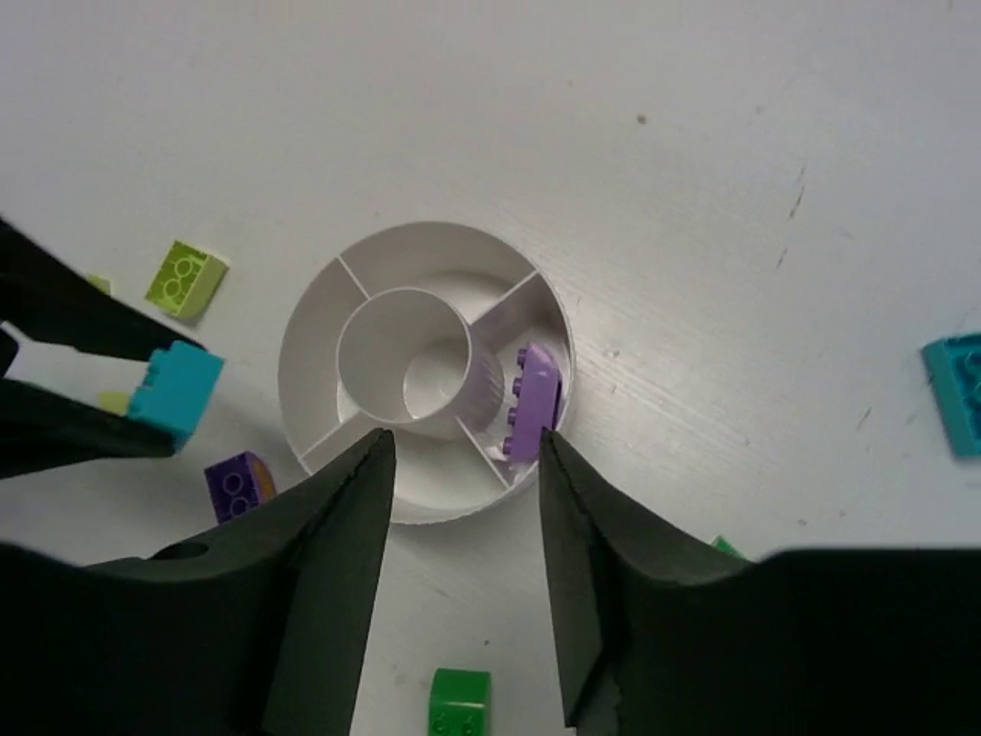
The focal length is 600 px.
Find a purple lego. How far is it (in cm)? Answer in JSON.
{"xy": [537, 390], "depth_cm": 31.0}
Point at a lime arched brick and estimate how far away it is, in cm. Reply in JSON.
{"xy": [189, 276], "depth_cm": 40.8}
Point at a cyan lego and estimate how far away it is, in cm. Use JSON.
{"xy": [172, 397], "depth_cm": 21.4}
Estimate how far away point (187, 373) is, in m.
0.220
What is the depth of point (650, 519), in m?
0.092
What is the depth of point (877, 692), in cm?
2.9
